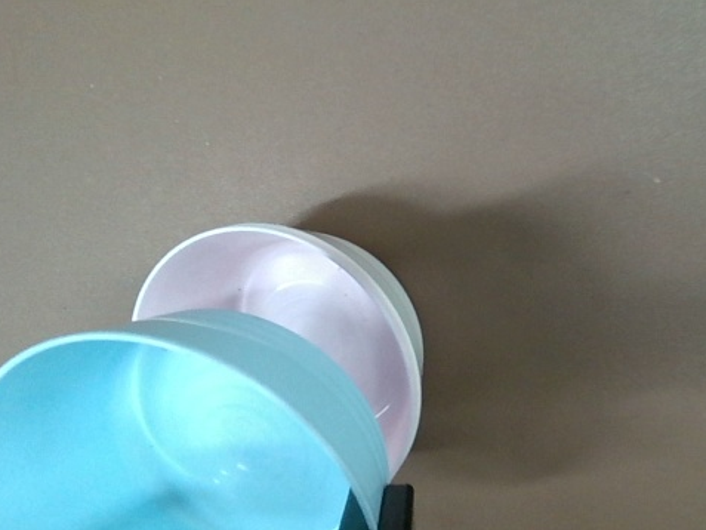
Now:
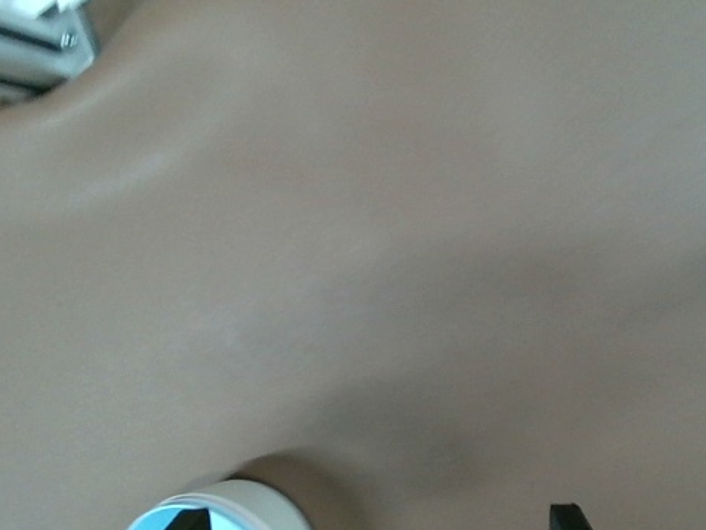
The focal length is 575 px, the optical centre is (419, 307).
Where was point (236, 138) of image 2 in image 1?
out of view
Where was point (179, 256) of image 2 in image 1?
out of view
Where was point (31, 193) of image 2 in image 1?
out of view
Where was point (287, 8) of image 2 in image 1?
out of view
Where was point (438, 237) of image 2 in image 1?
out of view
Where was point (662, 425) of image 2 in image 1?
out of view
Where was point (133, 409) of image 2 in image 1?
[144, 134]
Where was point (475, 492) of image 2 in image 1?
out of view
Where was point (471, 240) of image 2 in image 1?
out of view
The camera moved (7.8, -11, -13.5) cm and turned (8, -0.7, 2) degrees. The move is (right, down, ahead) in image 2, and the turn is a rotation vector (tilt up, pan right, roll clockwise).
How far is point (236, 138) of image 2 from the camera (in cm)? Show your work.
Match in image 1: out of view, so can't triangulate
Depth by eye ≈ 35.3 cm
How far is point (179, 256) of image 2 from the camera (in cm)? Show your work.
Match in image 1: out of view, so can't triangulate
Depth by eye ≈ 37.7 cm
